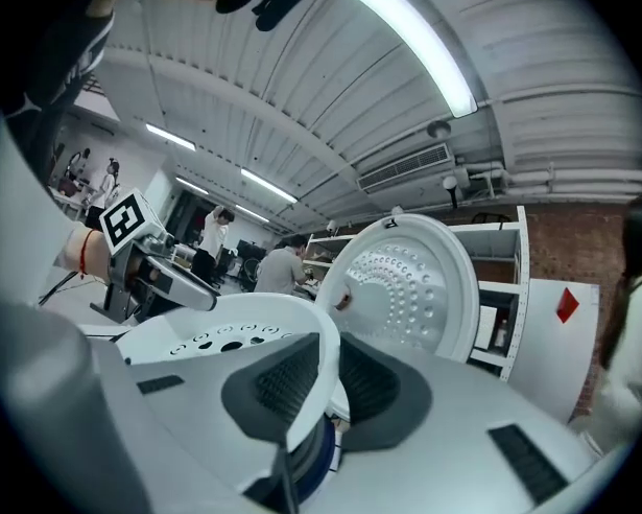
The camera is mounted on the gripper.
(1) How far away from the viewer does the surface at <462, 166> sit? Measure in centimetres. No need to be exact.
Solution: The surface at <462, 166> appears at a camera distance of 112 cm.
(2) Is the surface at <415, 218> at less than 8 cm from the camera? Yes or no?
Solution: no
(3) does the surface at <206, 162> exceed 130 cm in distance from the camera
Yes or no?
Solution: yes
(4) Let me know the depth of the surface at <189, 239>. Measure in centimetres. No need to be exact.
Solution: The surface at <189, 239> has a depth from the camera of 346 cm.
